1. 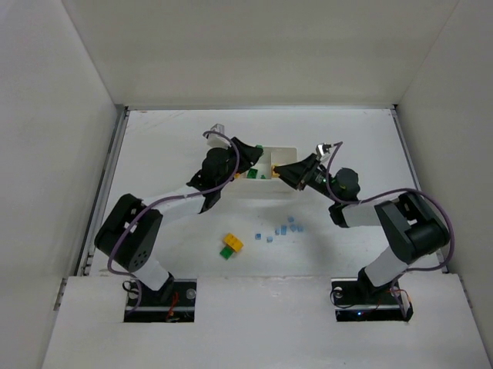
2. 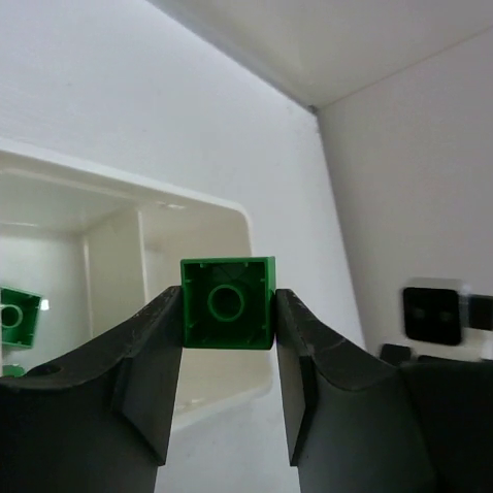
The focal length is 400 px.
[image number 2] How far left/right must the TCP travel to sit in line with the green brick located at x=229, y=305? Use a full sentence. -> The off-center distance of the green brick located at x=229, y=305 from the gripper centerline is 0.002 metres left.
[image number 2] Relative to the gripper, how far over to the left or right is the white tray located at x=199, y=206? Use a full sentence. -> The lateral move that lines the hand up with the white tray located at x=199, y=206 is 0.031 metres left.
